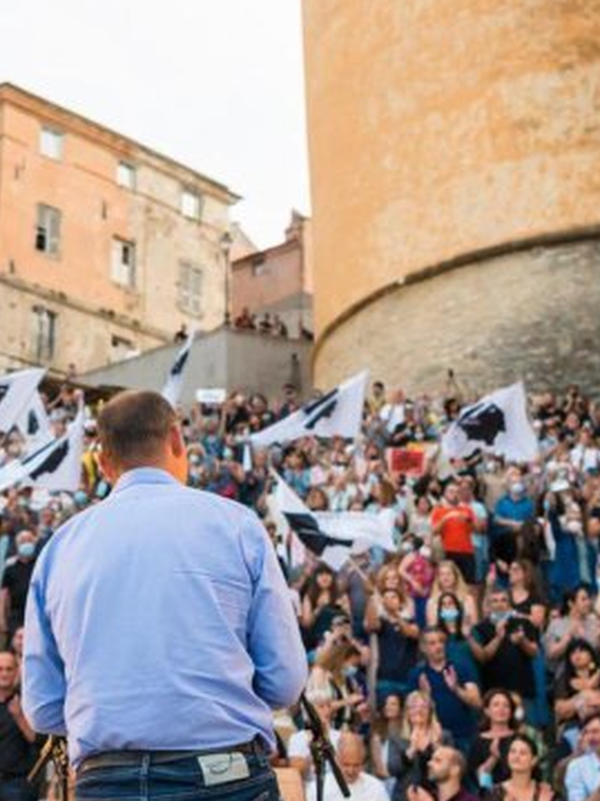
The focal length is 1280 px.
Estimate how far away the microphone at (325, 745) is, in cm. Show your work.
Edge pixels: (304, 694), (342, 796)
Physical size across the view ≈ 29.4 cm
Apparent size = √((342 − 304)² + (796 − 694)²) = 109 px
Depth = focal length × physical size ÷ apparent size = 1280 × 29.4 ÷ 109 = 345.2 cm
